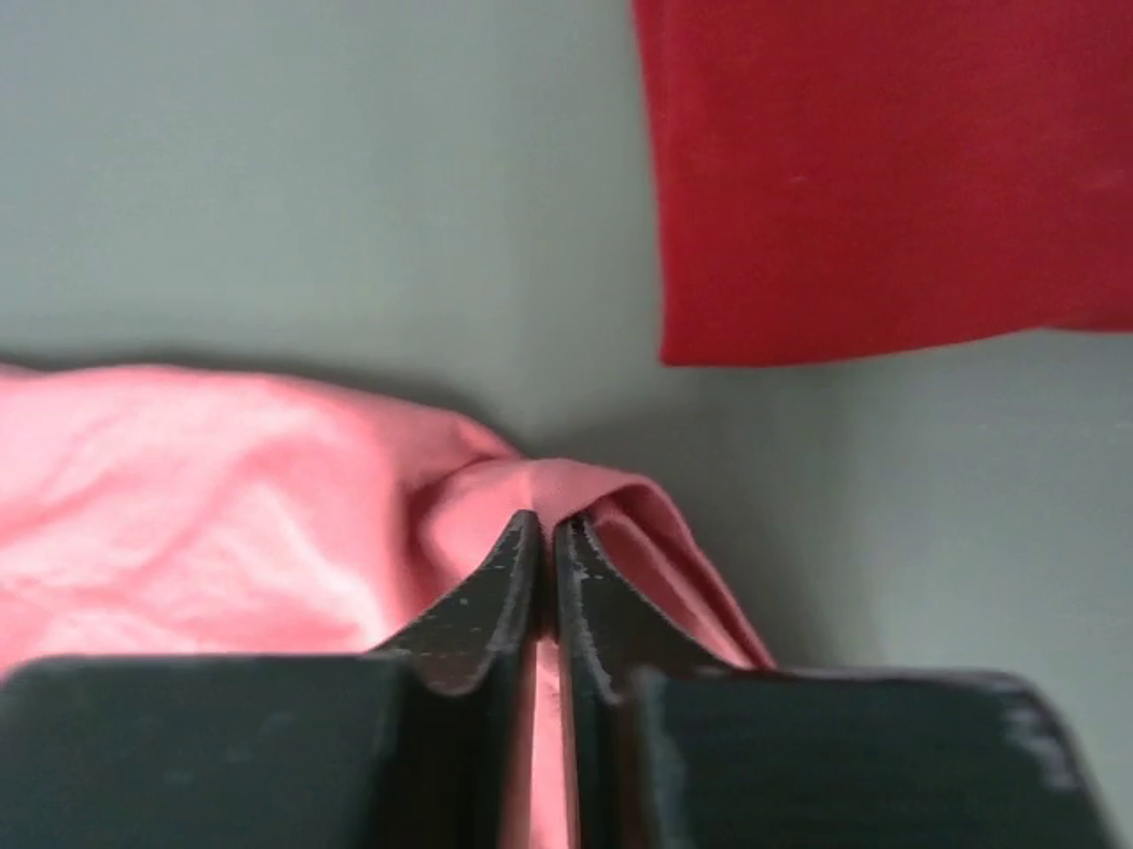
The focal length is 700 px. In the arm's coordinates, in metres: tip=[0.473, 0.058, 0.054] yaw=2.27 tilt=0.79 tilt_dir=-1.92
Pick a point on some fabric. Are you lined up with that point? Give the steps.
Fabric: at (894, 175)
Going straight down, the gripper lands at: (574, 507)
Gap right in the image ≈ 0.061 m
Gap up in the image ≈ 0.071 m
Image right, in the arm's axes = (cos(yaw), sin(yaw)) = (cos(2.27), sin(2.27)) = (-0.644, 0.765)
Image up, in the arm's axes = (-sin(yaw), cos(yaw)) = (-0.765, -0.644)
Move = gap right × image right + gap up × image up = 0.061 × (-0.644, 0.765) + 0.071 × (-0.765, -0.644) = (-0.094, 0.001) m
New position = tip + move = (0.473, 0.058) + (-0.094, 0.001) = (0.379, 0.059) m
Length of the move = √((-0.094)² + 0.001²) = 0.094 m
Lined up (within 0.02 m)? 0.094 ≥ 0.02, so no
